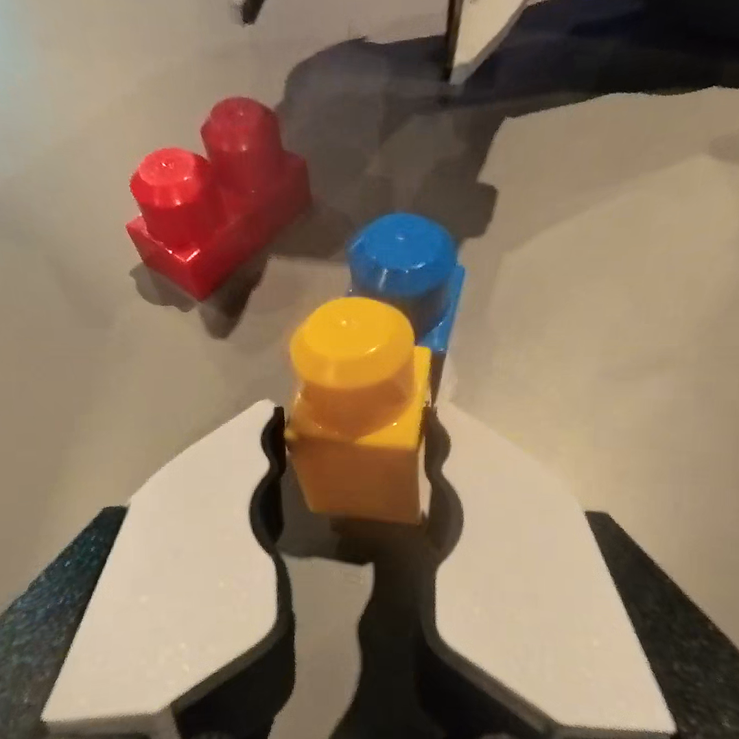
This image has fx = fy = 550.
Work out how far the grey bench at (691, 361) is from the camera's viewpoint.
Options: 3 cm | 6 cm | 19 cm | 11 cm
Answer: 19 cm
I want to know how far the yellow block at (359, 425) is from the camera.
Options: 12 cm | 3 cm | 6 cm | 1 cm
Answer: 12 cm
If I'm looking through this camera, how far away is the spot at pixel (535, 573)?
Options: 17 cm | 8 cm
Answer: 8 cm
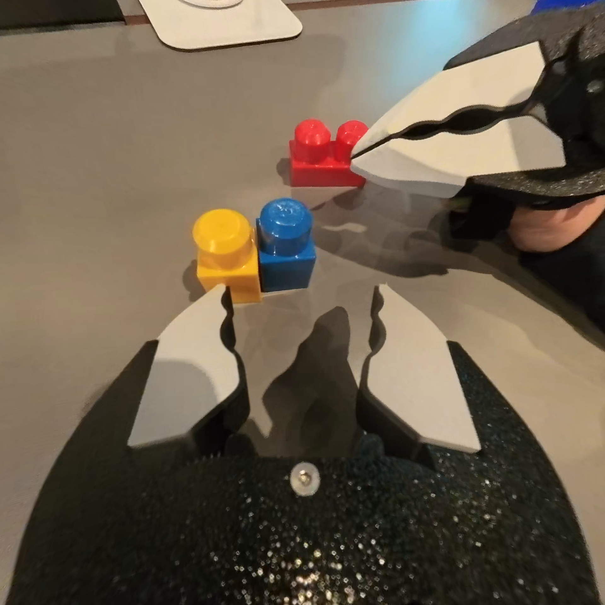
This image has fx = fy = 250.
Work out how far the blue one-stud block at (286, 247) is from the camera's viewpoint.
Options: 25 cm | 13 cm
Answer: 13 cm
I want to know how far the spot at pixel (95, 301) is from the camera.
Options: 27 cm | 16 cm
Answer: 16 cm
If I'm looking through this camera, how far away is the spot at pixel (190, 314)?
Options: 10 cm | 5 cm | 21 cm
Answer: 10 cm
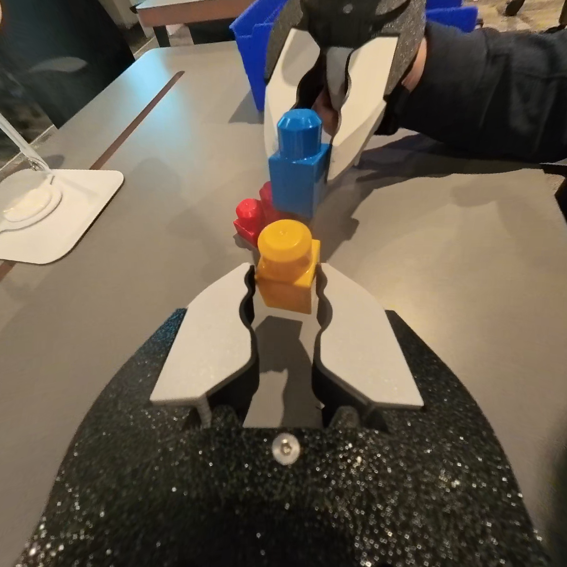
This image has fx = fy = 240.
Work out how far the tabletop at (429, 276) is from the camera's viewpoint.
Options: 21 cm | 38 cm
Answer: 21 cm
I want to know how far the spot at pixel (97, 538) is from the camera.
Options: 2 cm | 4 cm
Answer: 4 cm
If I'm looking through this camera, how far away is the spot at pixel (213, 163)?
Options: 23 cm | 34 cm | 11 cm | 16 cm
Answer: 34 cm
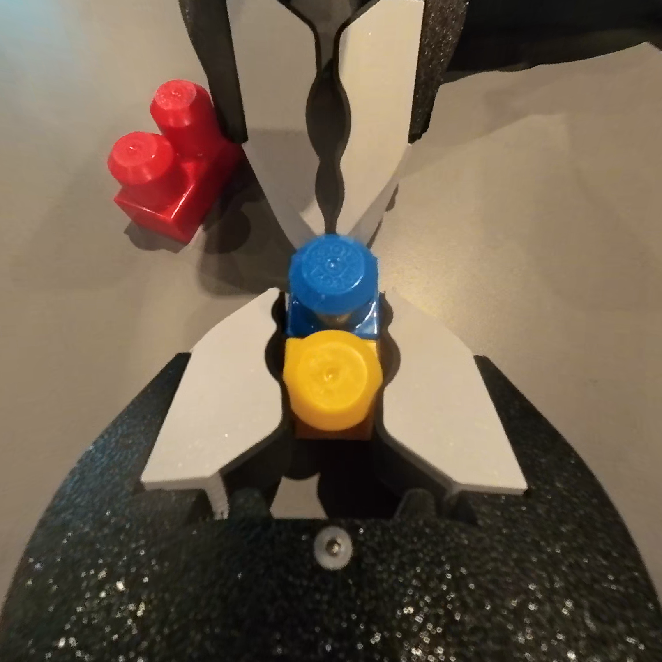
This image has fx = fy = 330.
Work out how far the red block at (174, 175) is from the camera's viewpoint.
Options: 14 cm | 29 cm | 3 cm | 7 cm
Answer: 14 cm
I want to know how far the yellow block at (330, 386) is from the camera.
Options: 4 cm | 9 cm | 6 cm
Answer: 9 cm
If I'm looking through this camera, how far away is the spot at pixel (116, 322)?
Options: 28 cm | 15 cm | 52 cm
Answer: 15 cm
